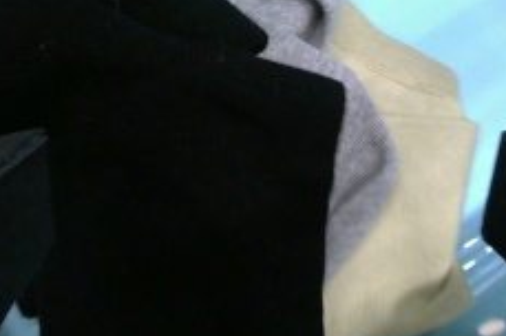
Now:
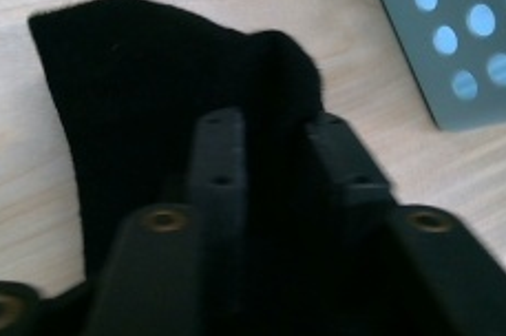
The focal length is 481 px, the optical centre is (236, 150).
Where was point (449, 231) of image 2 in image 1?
on the gripper
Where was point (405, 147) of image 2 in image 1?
out of view
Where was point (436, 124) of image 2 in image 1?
out of view
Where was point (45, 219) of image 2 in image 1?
out of view
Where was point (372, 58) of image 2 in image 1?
out of view
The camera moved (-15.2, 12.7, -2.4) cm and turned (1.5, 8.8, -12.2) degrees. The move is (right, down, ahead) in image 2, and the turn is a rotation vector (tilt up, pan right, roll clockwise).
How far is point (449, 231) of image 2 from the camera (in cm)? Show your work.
Same point in image 1: it moves with the camera, so can't triangulate
Estimated depth ≈ 7.2 cm
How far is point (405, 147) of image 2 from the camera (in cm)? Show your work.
Same point in image 1: out of view, so can't triangulate
Estimated depth ≈ 16.5 cm
